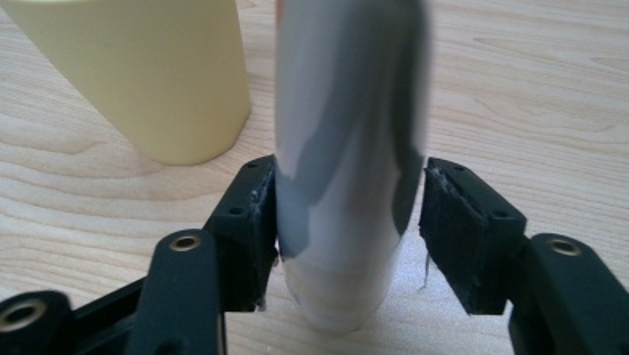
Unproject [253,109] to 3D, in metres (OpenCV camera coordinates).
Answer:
(-0.038, -0.042, 0.216)

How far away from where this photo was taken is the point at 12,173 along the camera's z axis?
0.658 ft

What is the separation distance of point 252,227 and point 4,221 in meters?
0.183

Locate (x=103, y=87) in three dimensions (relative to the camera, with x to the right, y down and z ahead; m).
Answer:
(-0.084, -0.036, 0.140)

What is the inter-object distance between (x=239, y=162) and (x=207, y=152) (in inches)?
0.70

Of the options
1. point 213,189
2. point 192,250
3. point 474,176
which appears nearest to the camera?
point 192,250

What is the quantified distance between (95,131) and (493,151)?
0.235 m

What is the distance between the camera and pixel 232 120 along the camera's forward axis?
189 millimetres

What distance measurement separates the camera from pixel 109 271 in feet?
0.543

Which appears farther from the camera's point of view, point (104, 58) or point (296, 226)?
point (104, 58)

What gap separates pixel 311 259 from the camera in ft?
0.288

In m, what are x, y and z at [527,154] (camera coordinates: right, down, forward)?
(0.116, -0.013, 0.187)

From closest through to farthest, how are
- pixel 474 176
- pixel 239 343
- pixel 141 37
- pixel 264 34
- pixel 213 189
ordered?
pixel 474 176 → pixel 141 37 → pixel 239 343 → pixel 213 189 → pixel 264 34

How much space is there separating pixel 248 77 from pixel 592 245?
21.3cm

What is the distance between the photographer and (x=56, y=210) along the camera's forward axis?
185mm

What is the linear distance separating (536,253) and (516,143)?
0.488 ft

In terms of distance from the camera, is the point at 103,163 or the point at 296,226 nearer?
the point at 296,226

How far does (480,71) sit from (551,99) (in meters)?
0.045

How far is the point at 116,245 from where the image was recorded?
0.172 m

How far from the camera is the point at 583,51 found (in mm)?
230

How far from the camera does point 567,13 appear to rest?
0.835ft

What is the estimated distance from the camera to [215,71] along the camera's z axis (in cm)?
15.5

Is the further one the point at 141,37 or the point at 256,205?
the point at 141,37
